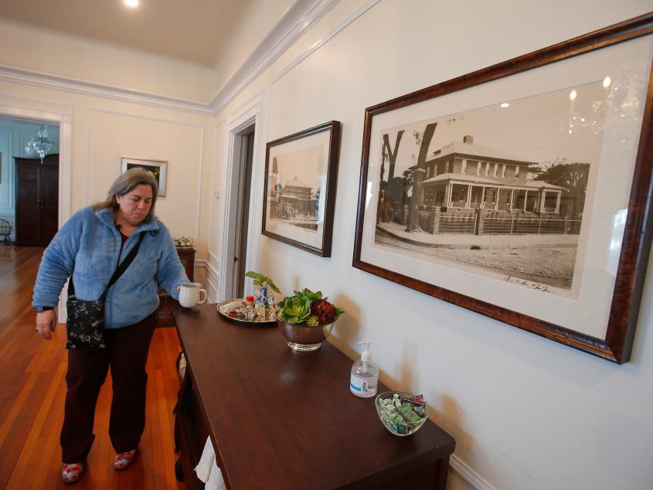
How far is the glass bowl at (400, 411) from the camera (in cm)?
93.0
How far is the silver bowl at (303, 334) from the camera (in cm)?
138.8
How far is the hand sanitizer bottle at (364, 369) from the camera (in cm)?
112.8
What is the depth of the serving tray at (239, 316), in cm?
182.0
